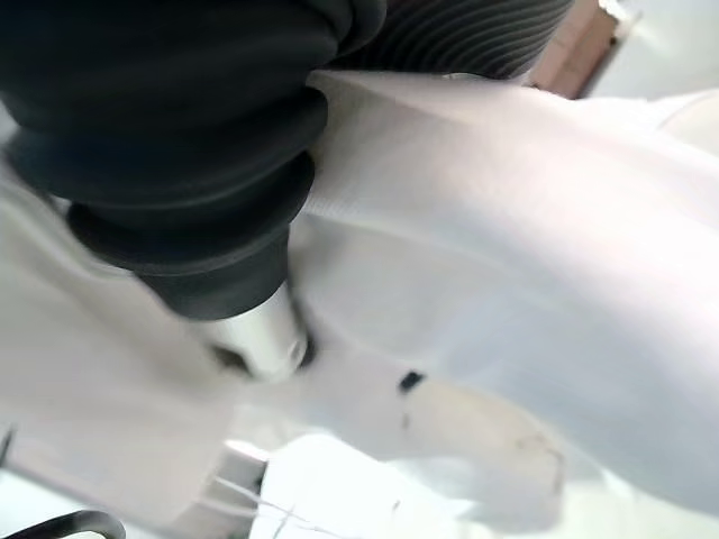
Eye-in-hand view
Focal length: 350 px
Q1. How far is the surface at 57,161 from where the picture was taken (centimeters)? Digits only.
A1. 5.8

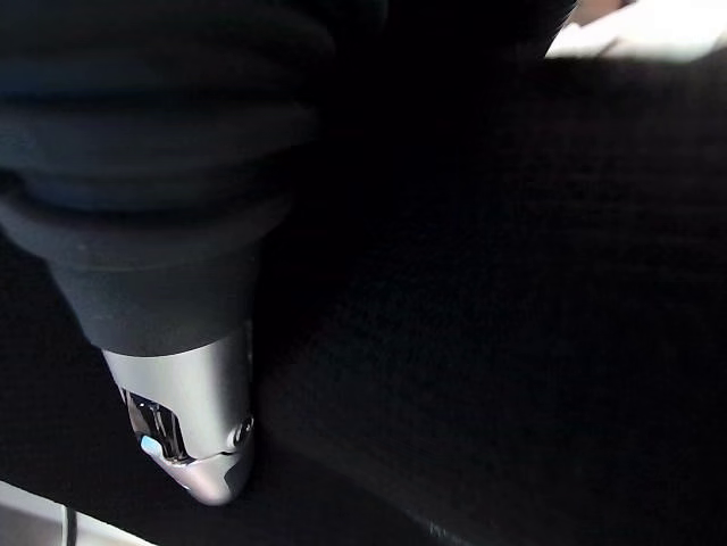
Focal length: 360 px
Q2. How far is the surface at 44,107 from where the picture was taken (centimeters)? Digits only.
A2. 7.2

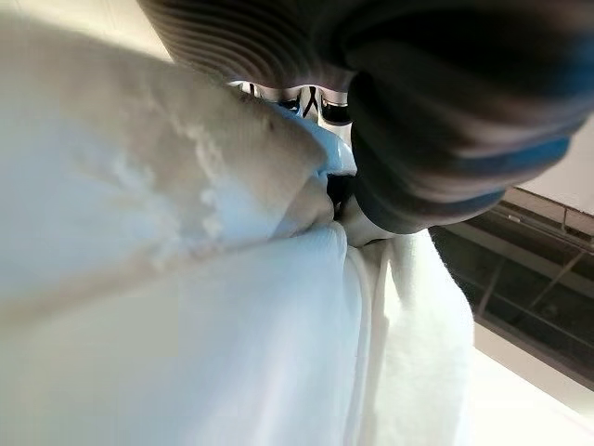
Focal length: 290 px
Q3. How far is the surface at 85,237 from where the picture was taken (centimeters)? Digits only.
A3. 7.1

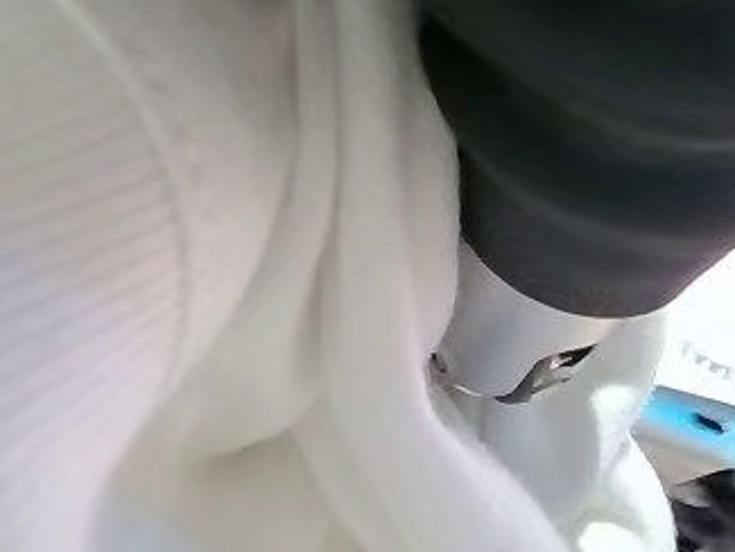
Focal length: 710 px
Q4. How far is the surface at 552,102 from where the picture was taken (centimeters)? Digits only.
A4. 7.3

